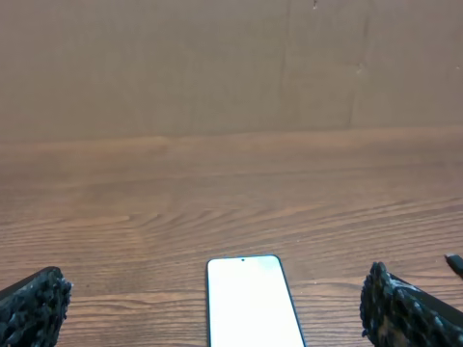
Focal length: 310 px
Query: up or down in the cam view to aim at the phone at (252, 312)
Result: down
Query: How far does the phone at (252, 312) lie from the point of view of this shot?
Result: approx. 0.270m
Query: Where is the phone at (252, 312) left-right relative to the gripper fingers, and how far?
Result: right: 0.029m
